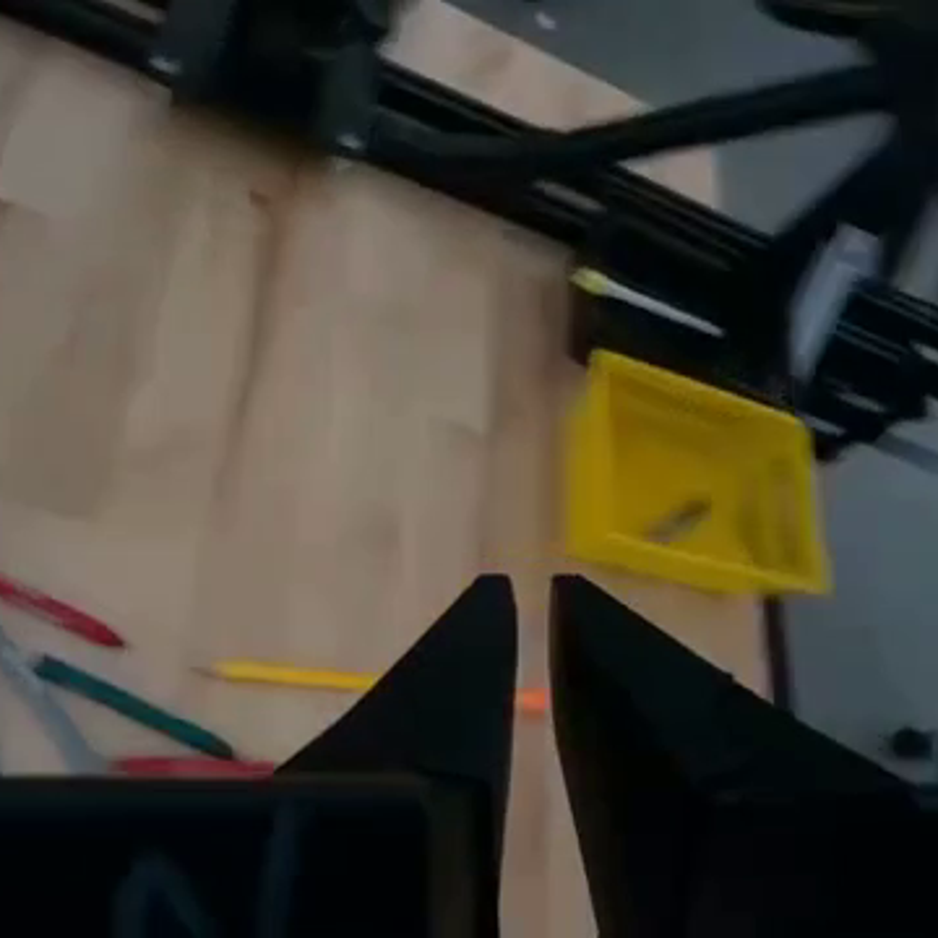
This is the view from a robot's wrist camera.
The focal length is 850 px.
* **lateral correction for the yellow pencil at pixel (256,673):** Left
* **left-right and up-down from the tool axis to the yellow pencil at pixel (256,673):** Left by 10 cm and down by 15 cm
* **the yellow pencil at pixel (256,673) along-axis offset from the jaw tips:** 22 cm
